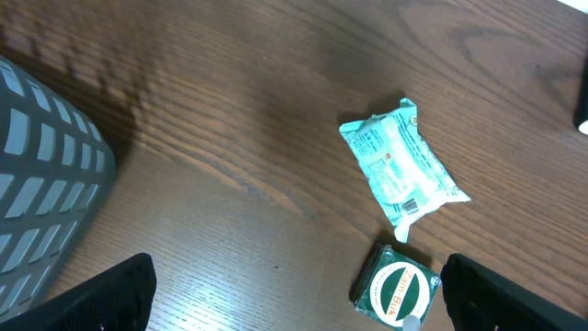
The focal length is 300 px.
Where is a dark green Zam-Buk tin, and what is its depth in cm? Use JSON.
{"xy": [397, 285], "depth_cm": 26.9}
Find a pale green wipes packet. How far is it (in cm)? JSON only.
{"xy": [413, 187], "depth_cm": 27.2}
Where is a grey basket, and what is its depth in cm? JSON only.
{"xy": [58, 171], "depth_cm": 18.0}
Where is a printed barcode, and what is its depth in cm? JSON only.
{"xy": [411, 207], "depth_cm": 27.2}
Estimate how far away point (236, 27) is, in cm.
31.5
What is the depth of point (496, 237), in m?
0.310
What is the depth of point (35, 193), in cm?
16.6
